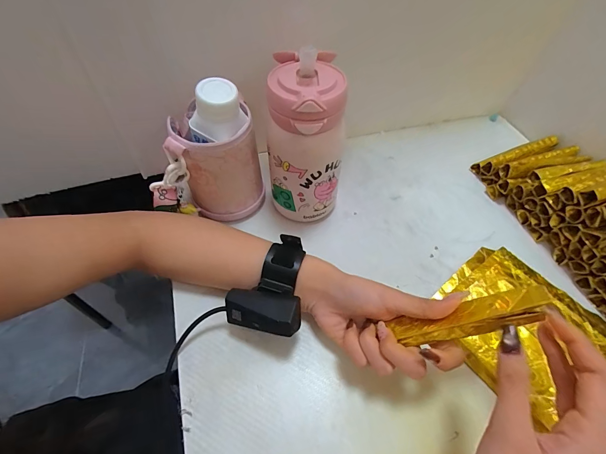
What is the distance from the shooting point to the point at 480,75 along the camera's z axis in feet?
1.71

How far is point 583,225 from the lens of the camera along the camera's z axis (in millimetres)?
344

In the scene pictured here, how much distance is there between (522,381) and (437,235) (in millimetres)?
223

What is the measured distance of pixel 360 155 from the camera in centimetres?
48.2

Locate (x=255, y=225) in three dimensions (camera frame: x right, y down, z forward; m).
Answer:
(-0.061, -0.002, 0.415)

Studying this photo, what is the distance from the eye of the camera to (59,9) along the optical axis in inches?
9.21

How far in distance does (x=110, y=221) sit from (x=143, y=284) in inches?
39.20

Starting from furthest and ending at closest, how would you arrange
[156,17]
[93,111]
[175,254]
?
[93,111] > [175,254] > [156,17]

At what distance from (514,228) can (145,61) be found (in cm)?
46.2

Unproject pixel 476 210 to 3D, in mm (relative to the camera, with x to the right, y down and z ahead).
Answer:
(234, -22, 429)

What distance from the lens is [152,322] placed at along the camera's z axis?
1.22 meters

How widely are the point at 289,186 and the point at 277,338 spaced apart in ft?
0.53

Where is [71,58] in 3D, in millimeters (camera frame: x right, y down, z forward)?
(-217, -158, 298)

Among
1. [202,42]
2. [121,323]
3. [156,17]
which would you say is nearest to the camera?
[156,17]

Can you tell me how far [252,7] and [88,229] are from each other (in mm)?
244

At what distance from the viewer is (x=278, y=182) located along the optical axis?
364 millimetres

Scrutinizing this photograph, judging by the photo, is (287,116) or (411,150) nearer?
(287,116)

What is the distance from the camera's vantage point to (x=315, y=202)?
1.233ft

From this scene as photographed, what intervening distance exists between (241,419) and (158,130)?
356 mm

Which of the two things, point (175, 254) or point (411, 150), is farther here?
point (411, 150)

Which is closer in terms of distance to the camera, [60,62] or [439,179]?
[60,62]

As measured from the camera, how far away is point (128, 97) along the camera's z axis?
0.35 metres

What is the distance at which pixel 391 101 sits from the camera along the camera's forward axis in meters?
0.52
